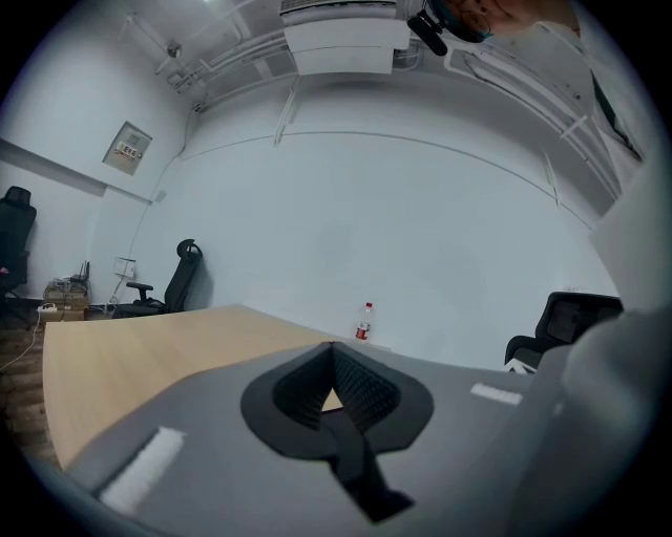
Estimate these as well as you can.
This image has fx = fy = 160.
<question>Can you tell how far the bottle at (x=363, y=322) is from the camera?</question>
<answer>about 79.8 cm</answer>
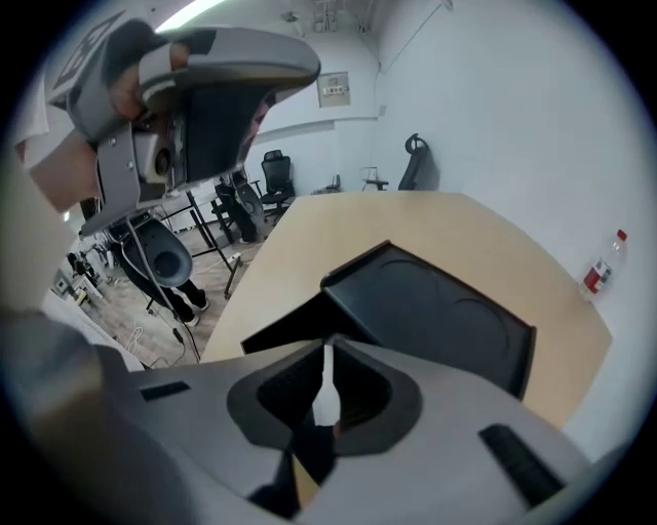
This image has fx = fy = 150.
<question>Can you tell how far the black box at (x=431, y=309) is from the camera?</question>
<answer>about 14.8 cm</answer>
